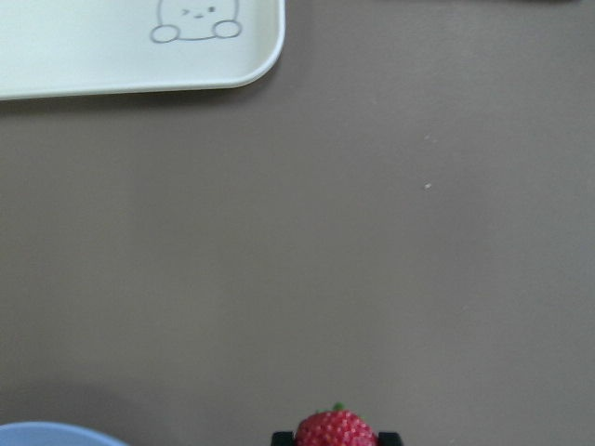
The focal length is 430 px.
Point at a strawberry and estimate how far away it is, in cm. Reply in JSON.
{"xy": [337, 426], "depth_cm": 14.1}
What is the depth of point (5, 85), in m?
0.286
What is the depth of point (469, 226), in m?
0.245
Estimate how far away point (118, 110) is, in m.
0.278
